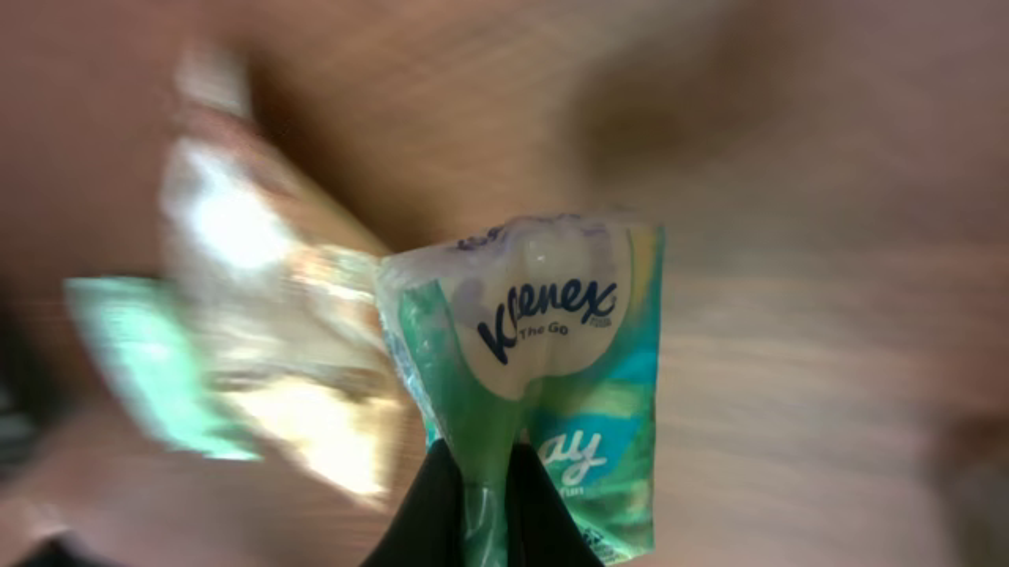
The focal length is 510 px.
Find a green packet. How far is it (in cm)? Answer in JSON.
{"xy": [131, 328], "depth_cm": 29.0}
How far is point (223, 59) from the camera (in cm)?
20.0
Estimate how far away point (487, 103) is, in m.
0.167
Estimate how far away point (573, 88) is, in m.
0.155
